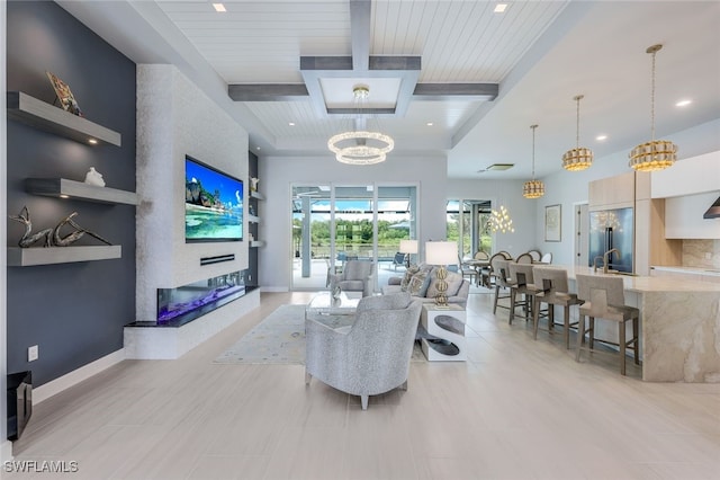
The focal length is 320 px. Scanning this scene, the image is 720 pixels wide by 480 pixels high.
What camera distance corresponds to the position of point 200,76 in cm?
390

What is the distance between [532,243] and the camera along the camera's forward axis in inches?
403

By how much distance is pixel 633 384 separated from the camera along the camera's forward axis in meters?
2.98

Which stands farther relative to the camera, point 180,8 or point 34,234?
point 180,8

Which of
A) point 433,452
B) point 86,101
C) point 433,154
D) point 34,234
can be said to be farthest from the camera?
point 433,154

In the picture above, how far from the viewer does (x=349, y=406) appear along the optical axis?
8.46 feet

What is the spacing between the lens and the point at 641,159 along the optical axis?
349 centimetres

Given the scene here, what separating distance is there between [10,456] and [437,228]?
23.6 ft

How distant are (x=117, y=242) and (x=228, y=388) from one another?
1968 millimetres

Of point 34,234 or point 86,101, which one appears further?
point 86,101

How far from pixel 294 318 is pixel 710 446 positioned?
4655mm

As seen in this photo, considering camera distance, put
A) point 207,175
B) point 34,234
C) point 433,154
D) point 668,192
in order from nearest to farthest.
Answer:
point 34,234 < point 207,175 < point 668,192 < point 433,154

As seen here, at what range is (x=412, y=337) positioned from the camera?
262 cm

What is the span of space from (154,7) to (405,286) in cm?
454

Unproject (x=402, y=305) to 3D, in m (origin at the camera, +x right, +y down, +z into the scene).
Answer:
(0.35, 0.54, 2.61)

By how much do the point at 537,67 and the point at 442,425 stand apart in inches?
147

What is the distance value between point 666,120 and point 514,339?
4253mm

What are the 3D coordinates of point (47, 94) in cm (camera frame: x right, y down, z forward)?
(-260, -121, 263)

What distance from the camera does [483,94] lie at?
4.48 metres

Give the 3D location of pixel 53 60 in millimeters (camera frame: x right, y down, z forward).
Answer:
(-2609, -1527, 2688)

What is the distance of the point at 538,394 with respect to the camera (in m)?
2.78

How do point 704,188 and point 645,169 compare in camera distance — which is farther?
point 704,188

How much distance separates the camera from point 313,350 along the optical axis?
2762 millimetres
